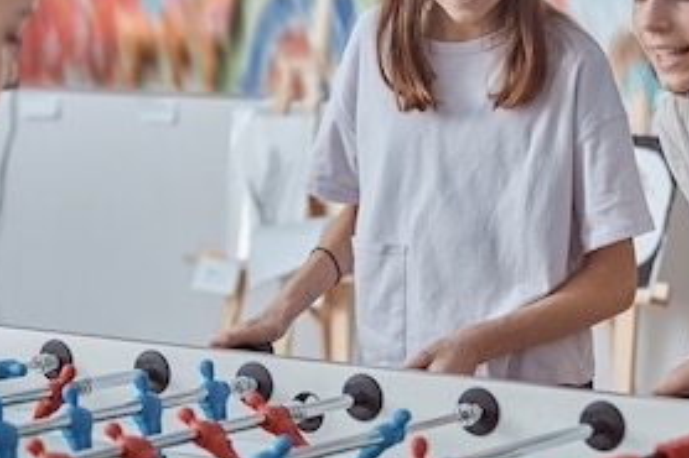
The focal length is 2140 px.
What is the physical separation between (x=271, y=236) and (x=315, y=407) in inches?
94.6

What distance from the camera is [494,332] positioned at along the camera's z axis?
2.54 m

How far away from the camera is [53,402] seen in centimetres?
235

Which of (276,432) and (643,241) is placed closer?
(276,432)

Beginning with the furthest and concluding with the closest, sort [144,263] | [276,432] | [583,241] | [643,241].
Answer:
1. [144,263]
2. [643,241]
3. [583,241]
4. [276,432]

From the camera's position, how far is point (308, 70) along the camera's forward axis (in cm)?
500

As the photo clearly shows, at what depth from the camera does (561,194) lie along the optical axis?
2.62 m

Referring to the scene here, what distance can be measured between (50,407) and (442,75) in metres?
0.68

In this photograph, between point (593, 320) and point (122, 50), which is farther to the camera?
point (122, 50)

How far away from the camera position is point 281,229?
468cm

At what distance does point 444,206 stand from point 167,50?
282 cm

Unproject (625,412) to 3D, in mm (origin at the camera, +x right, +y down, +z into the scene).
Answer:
(286, 187, 2185)

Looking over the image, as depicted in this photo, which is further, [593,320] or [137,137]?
[137,137]

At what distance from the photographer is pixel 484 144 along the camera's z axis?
8.66 feet

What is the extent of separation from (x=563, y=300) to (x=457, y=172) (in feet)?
0.69

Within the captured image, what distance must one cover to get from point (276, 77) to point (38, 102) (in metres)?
0.85

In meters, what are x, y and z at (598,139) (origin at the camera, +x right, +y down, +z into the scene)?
(0.31, -0.11, 2.61)

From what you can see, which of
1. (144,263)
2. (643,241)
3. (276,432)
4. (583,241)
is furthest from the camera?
(144,263)

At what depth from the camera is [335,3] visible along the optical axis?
4999 mm

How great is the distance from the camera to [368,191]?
2.74 m

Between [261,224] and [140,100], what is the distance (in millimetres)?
874

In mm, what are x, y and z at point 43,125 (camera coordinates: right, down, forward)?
(-800, -277, 5666)

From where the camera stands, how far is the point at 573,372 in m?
2.69
